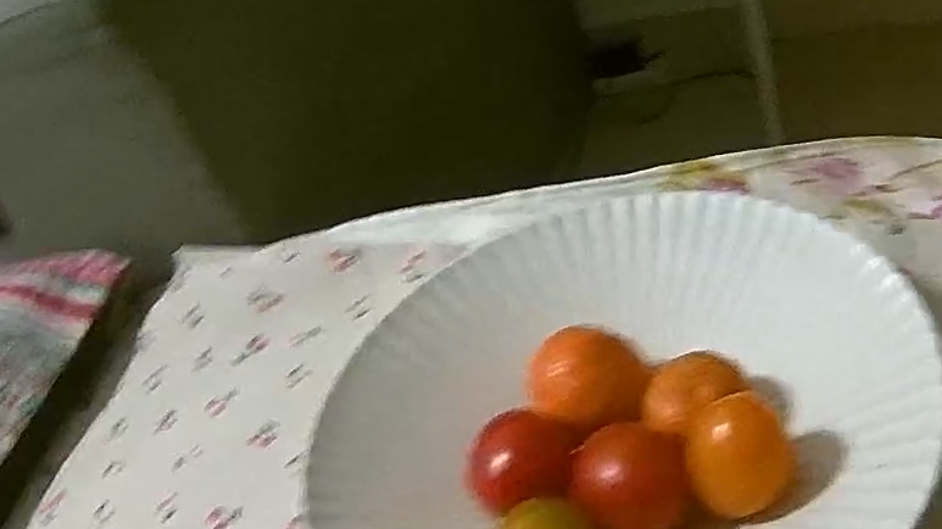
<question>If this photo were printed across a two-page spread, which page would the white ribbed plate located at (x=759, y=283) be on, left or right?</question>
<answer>Right.</answer>
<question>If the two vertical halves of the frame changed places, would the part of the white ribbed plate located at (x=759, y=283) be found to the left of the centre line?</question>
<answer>Yes.</answer>
